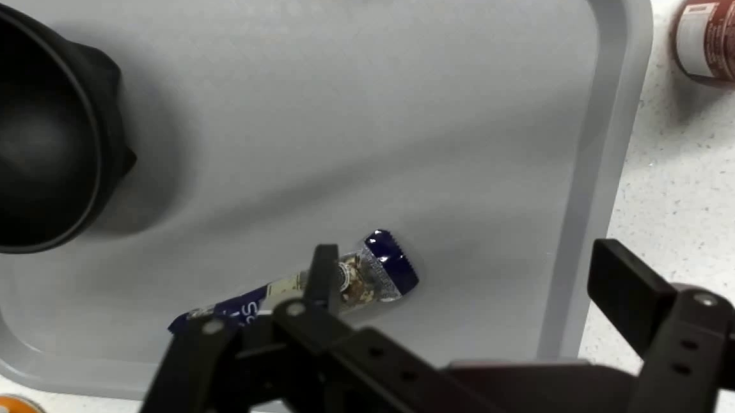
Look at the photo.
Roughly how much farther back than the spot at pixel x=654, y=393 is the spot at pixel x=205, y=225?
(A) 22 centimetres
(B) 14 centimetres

A

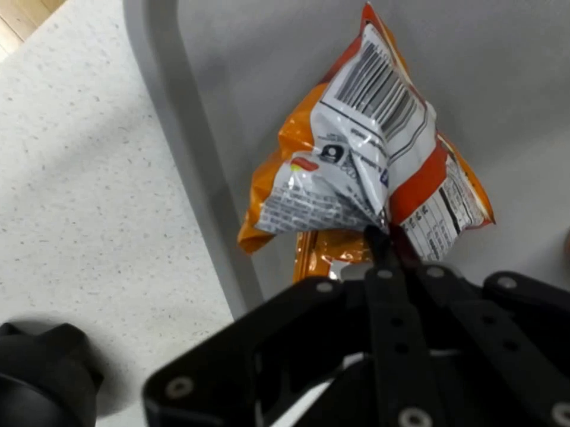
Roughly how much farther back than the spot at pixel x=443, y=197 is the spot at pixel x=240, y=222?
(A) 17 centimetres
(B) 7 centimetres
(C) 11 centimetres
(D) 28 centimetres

C

